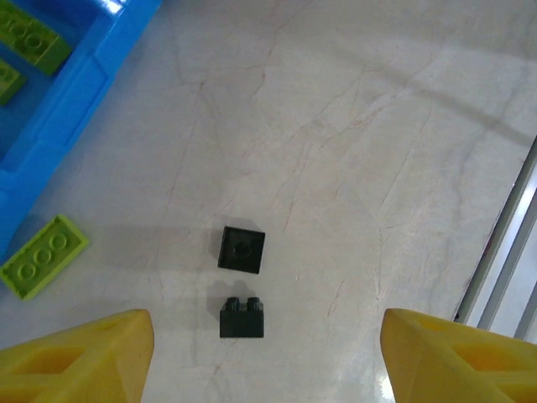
After a vertical flip of this frame, where would the blue tray at [75, 91] appear: left or right?
left
Would pulling the green lego at [44, 256] to the right bring it closer to the centre of the photo?
yes
